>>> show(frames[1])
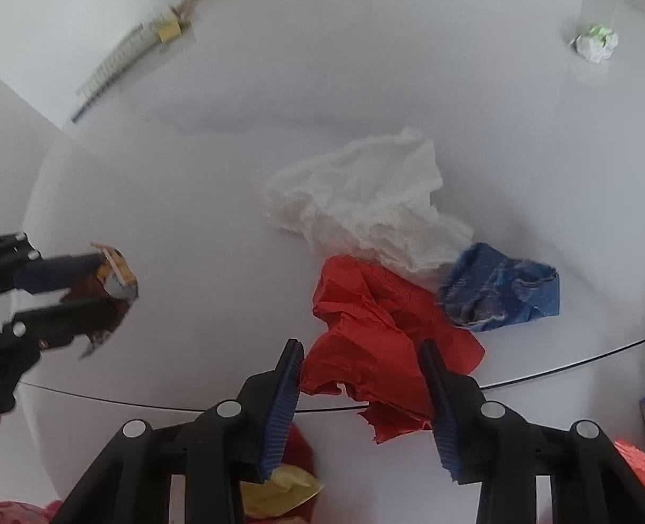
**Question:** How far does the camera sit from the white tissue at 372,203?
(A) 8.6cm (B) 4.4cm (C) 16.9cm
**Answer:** (C) 16.9cm

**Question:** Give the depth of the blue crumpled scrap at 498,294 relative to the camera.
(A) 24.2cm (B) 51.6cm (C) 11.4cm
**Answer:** (C) 11.4cm

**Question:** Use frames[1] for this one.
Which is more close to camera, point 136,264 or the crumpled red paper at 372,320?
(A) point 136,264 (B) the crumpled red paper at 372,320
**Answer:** (B) the crumpled red paper at 372,320

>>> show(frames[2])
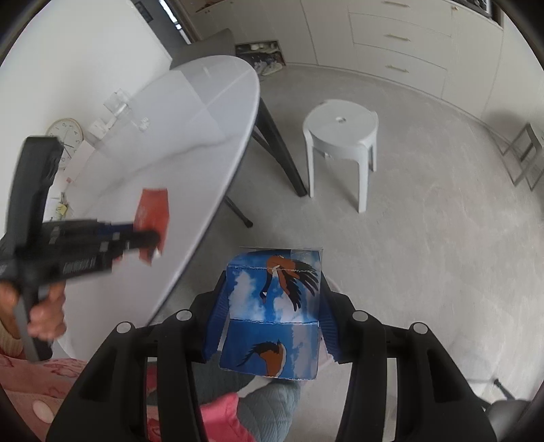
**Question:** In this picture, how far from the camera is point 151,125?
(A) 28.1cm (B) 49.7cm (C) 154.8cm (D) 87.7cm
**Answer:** (B) 49.7cm

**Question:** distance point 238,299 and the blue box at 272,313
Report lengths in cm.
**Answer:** 2.0cm

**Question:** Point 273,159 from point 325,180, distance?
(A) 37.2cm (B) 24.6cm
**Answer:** (A) 37.2cm

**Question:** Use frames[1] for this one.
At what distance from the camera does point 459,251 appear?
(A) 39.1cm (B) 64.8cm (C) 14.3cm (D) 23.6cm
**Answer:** (C) 14.3cm

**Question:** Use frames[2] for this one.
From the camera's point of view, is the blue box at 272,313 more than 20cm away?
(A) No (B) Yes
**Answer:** (A) No

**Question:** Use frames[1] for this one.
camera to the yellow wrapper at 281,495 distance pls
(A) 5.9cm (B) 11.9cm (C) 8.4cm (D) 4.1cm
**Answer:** (B) 11.9cm

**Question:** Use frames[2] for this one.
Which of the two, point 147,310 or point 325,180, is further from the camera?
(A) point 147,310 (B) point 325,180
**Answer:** (B) point 325,180

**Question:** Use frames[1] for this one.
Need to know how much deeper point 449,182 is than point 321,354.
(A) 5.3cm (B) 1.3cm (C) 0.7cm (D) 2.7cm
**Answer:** (A) 5.3cm

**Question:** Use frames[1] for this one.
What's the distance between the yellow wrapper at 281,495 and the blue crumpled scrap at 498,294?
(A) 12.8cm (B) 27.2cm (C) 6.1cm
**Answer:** (A) 12.8cm

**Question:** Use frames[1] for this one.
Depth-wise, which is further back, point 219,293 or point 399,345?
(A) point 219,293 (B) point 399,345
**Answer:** (A) point 219,293

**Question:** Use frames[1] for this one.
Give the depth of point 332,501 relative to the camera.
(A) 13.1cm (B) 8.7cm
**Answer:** (A) 13.1cm

